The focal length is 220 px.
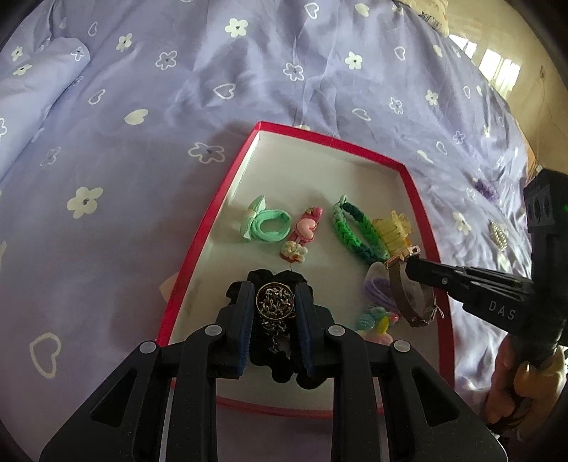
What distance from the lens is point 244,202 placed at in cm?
20.3

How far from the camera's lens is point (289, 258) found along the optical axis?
0.172 meters

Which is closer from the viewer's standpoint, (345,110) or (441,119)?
(345,110)

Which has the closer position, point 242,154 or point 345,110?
point 242,154

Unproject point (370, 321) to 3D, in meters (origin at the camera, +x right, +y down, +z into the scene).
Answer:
(0.070, 0.064, 0.140)

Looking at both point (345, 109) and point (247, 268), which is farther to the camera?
point (345, 109)

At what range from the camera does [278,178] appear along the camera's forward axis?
23.1 cm

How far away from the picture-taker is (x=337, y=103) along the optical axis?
335 mm

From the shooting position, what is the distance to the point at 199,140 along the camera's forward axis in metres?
0.233

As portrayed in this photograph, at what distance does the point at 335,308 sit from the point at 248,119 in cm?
26.3

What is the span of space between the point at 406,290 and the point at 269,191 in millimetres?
155

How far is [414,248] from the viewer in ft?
0.489

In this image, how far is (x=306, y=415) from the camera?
9.0 centimetres

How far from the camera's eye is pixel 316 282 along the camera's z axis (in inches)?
6.52

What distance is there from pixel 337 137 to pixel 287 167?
12.2 centimetres

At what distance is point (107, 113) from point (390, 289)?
1.397 ft

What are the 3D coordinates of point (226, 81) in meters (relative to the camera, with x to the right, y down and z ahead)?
(-0.079, -0.250, 0.291)

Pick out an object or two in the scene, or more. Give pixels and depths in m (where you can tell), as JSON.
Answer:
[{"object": "black scrunchie", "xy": [280, 370], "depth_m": 0.107}, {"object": "mint hair tie", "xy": [268, 226]}, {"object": "chain", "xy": [275, 297]}, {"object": "red-rimmed tray", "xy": [209, 220], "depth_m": 0.160}, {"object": "green braided band", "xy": [355, 235]}, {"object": "pink clip", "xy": [307, 227], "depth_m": 0.183}]
